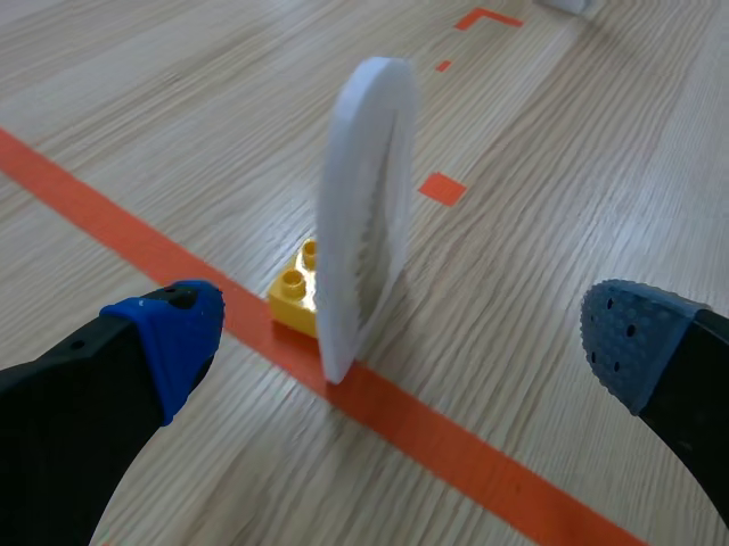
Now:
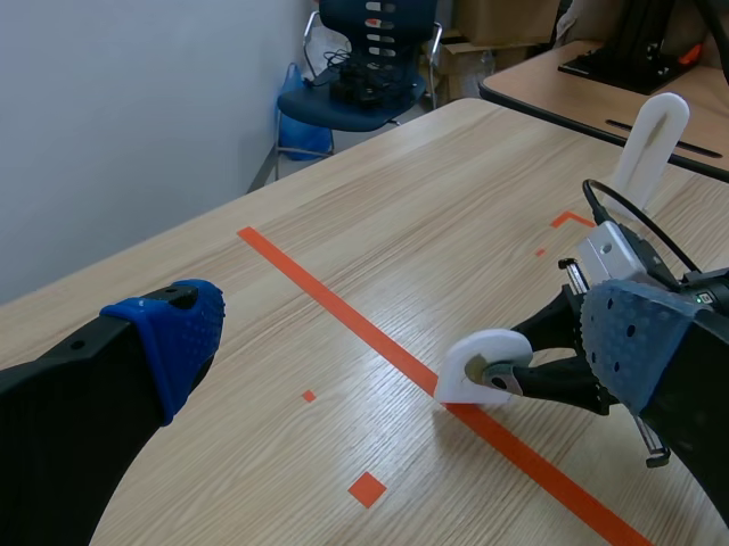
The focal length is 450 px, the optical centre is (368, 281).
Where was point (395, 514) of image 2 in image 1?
out of view
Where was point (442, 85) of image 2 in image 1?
out of view
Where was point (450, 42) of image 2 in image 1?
out of view
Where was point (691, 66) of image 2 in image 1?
out of view
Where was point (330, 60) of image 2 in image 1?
out of view
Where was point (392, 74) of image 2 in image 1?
out of view
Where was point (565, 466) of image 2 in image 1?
[530, 449]
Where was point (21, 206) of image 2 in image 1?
out of view
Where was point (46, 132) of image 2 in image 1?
out of view
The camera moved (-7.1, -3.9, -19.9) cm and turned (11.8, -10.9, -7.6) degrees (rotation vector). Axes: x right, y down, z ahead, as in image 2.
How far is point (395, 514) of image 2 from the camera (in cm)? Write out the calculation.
Match in image 1: out of view, so can't triangulate
Estimated depth ≈ 30.5 cm
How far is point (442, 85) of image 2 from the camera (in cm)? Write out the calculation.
Match in image 1: out of view, so can't triangulate
Estimated depth ≈ 221.3 cm
